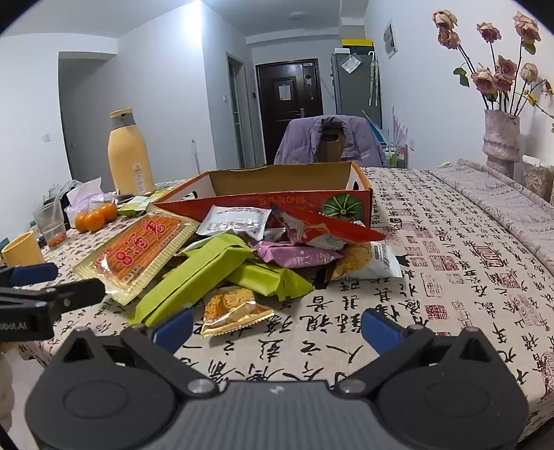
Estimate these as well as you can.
Camera-to-spot at (422, 96) range?
Answer:
Around 133 centimetres
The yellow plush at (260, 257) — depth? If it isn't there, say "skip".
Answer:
skip
Where in the image do you see the box, and how far from the camera (in centimeters)? If it isn't there, say "skip".
Answer:
(287, 194), 32 centimetres
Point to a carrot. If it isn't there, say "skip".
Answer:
skip
